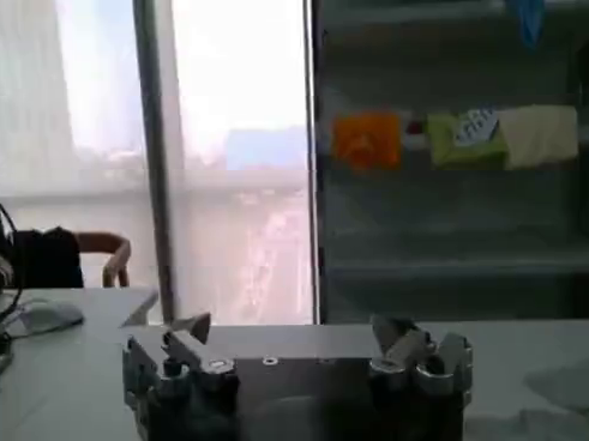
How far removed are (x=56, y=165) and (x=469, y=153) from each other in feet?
5.62

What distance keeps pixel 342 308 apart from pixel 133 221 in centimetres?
102.4

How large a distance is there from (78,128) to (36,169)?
0.955 ft

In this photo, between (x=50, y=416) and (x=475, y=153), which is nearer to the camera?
(x=50, y=416)

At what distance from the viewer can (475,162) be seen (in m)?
1.09

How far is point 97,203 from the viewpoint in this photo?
1788 mm

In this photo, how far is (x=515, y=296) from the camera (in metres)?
1.53

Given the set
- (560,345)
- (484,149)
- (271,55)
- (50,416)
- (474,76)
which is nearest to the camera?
(50,416)

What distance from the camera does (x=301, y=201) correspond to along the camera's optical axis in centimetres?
170.8

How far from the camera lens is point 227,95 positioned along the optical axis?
1.67 m

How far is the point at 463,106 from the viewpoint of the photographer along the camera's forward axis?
4.819 feet

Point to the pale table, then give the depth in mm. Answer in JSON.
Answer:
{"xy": [62, 358], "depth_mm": 542}

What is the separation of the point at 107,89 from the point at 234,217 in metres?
0.80

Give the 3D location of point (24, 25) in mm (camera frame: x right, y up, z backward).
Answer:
(-1190, 860, -1663)

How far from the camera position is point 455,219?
150.9 cm

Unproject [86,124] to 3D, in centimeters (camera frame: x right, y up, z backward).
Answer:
(-94.0, 43.7, -173.0)

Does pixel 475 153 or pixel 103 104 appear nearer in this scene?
pixel 475 153

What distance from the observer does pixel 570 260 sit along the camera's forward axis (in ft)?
3.78
